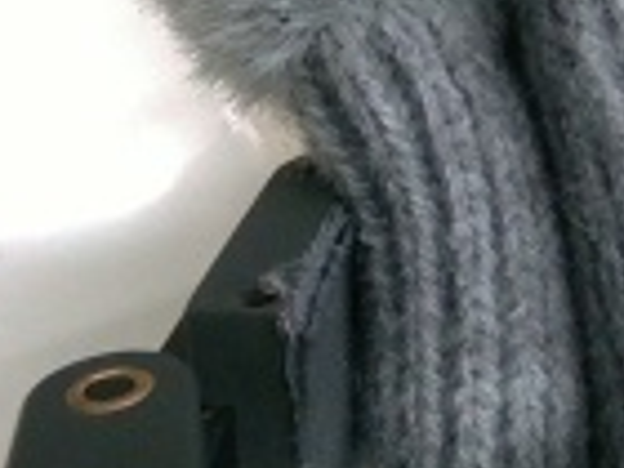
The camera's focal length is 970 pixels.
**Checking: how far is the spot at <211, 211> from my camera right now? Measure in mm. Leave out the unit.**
260

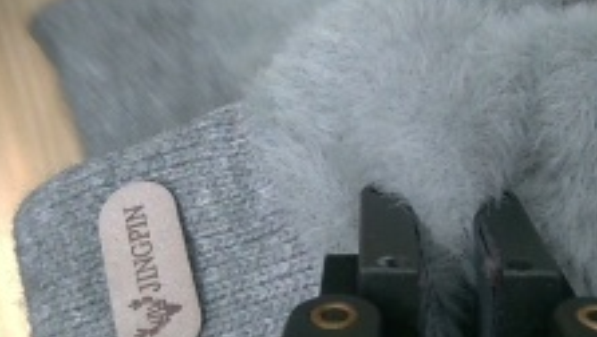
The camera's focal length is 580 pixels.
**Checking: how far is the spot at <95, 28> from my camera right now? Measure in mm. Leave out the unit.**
207

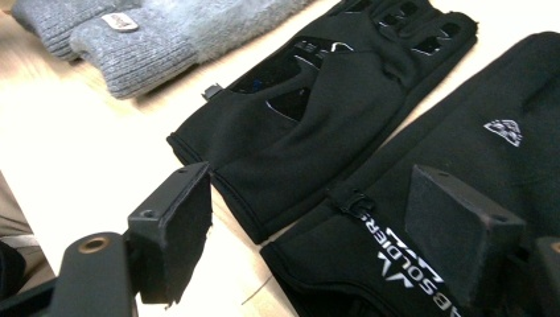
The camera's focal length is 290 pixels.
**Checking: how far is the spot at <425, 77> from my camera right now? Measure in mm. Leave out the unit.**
159

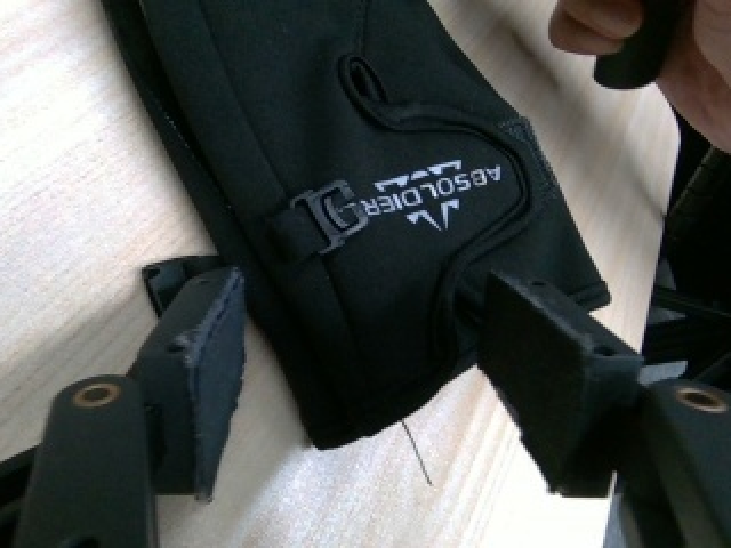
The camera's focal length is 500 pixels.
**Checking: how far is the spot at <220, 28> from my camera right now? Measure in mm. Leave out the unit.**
115

